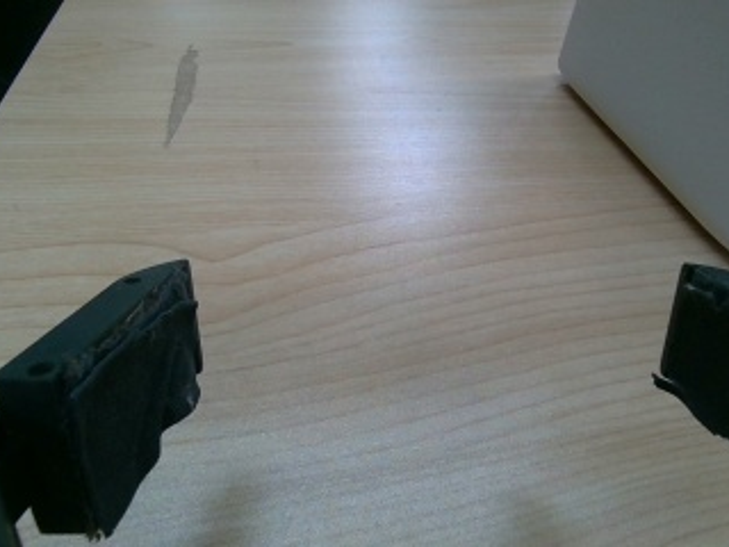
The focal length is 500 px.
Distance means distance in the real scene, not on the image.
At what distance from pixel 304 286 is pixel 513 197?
9.0 cm

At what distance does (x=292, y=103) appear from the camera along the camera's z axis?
227mm

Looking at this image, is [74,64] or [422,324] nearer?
[422,324]

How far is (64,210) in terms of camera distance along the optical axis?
0.170 metres

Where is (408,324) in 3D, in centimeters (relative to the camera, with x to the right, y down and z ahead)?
(1.3, 1.5, 14.5)

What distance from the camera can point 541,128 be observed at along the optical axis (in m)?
0.224

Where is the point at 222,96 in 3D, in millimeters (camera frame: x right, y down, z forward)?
(-65, -81, 227)

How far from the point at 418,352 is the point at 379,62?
0.594 feet

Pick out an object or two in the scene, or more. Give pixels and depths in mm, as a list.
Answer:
- dark scuff (181, 94): 226 mm

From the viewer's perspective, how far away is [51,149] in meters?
0.193

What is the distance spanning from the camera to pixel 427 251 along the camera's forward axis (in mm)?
166

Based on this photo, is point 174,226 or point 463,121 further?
point 463,121

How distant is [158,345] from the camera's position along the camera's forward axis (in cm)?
7.6

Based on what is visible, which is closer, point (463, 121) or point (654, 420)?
point (654, 420)

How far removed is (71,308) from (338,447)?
86 mm

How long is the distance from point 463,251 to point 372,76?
12.8 cm

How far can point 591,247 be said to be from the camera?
17.2 cm

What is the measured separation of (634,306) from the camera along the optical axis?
0.154 metres
